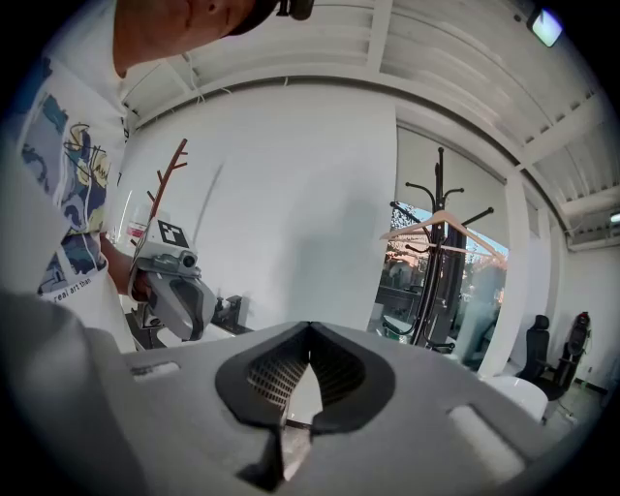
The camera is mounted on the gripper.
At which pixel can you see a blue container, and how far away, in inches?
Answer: not in view
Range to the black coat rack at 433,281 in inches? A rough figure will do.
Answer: 17
